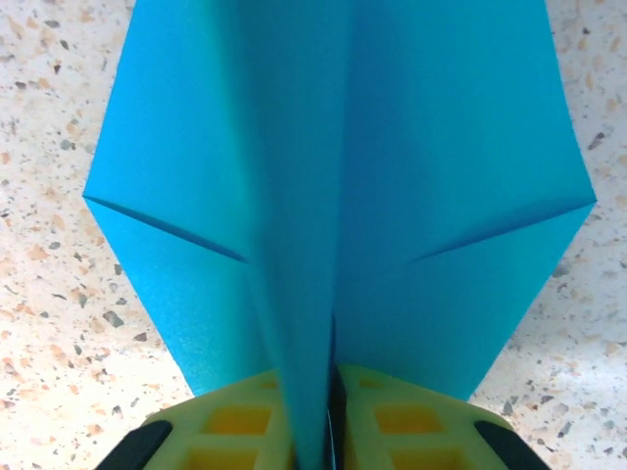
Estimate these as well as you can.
Q1. The paper plane at pixel (x=392, y=147) — left of the gripper or not? Return a boolean.
A1. False

